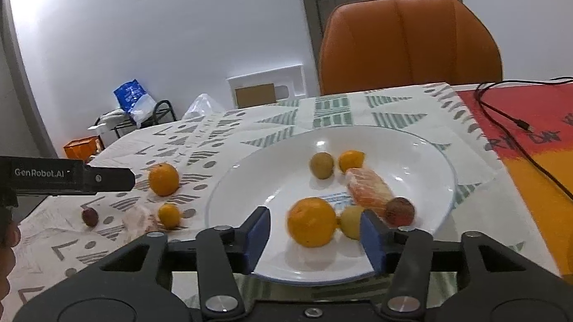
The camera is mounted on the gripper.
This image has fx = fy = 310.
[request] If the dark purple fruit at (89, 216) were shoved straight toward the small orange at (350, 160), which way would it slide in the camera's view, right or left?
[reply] right
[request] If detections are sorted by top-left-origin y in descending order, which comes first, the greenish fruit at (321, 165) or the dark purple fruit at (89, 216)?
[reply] the dark purple fruit
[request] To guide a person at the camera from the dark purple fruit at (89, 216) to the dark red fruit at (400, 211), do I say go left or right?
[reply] right
